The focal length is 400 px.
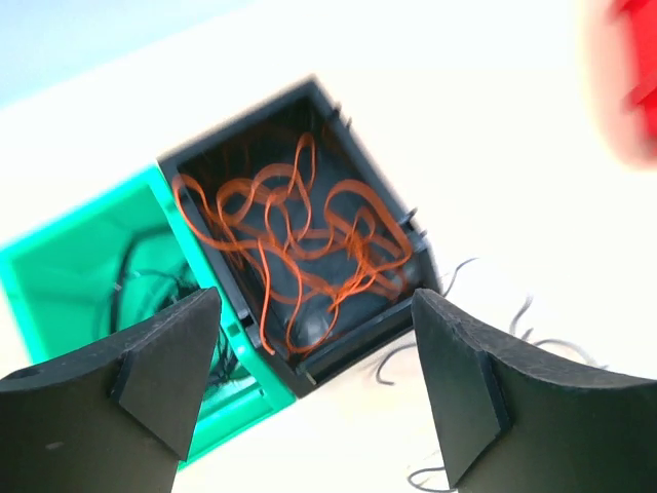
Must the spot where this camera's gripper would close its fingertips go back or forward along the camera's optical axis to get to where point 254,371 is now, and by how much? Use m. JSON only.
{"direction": "forward", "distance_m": 0.095}

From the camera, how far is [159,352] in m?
0.10

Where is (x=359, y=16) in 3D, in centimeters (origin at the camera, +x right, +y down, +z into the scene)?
(2.6, -21.8, 36.9)

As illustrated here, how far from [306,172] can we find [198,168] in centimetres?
9.1

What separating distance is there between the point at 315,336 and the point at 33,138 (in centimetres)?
31.4

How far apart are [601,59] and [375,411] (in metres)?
0.35

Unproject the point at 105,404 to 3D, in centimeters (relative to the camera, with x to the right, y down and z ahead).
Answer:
(-4.2, 2.8, 7.4)

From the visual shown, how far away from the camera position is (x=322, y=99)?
0.27m

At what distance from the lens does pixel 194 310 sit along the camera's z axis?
4.83 inches

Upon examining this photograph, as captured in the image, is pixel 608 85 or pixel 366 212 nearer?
pixel 366 212

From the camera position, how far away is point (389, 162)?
33.6 cm

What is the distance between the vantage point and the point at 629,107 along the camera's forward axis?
33.0 centimetres

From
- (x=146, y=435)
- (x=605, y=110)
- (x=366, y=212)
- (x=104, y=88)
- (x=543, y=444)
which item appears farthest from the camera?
(x=104, y=88)

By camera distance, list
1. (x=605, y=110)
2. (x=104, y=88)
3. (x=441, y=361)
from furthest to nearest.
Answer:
(x=104, y=88) > (x=605, y=110) > (x=441, y=361)

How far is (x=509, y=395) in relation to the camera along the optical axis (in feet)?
0.23

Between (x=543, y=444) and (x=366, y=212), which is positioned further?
(x=366, y=212)

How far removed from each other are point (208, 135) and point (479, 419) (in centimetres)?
24.1

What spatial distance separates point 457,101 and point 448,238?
12.3cm

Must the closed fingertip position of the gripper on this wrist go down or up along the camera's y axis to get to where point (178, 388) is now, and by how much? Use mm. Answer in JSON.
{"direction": "down", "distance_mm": 21}

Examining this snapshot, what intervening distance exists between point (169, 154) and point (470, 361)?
0.24 m

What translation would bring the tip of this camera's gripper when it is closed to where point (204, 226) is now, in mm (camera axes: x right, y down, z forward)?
(-74, -32, 102)

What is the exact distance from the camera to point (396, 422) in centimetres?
29.2

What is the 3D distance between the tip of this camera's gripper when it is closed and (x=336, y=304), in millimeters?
154

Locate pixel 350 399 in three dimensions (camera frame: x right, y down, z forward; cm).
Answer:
(1.4, 10.9, 29.8)

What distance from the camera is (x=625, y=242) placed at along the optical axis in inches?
12.23

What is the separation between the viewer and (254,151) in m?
0.31

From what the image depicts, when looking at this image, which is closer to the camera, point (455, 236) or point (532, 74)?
point (455, 236)
